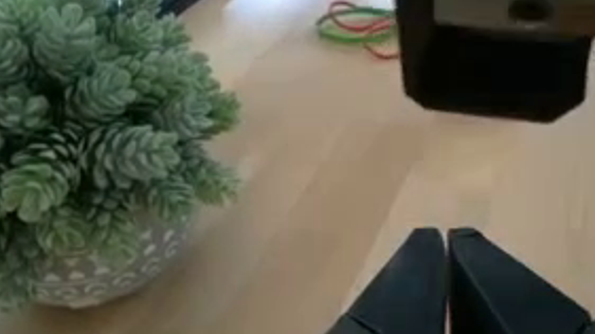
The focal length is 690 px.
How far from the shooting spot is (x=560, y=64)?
121 mm

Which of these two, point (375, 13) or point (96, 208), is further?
point (375, 13)

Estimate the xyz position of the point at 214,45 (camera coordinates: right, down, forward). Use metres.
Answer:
(-0.060, -0.091, 0.515)

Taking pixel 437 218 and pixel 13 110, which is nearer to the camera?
pixel 13 110

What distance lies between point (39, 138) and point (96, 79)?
27 millimetres

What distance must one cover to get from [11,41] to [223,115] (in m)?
0.083

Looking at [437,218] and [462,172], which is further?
[462,172]

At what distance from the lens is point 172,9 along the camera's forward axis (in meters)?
0.563

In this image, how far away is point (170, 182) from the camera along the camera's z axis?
0.845ft

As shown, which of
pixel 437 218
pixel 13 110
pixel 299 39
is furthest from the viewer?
pixel 299 39

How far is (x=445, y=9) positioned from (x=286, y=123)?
31.7 centimetres

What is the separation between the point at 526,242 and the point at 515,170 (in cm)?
5.6

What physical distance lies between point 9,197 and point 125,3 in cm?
9.6

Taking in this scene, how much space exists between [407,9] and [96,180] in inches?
6.58

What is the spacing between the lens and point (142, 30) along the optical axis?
27.1cm

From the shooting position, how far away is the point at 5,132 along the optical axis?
23.6 centimetres

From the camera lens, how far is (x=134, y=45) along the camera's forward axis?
270 millimetres

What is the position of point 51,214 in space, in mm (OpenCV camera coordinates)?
(-83, 16, 243)

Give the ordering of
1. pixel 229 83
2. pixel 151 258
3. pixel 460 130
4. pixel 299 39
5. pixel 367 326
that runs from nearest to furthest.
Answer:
pixel 367 326 → pixel 151 258 → pixel 460 130 → pixel 229 83 → pixel 299 39

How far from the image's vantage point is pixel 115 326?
0.303 metres

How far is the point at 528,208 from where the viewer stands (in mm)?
335

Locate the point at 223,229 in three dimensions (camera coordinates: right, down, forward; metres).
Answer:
(-0.036, 0.031, 0.346)

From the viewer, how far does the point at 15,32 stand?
0.787 feet
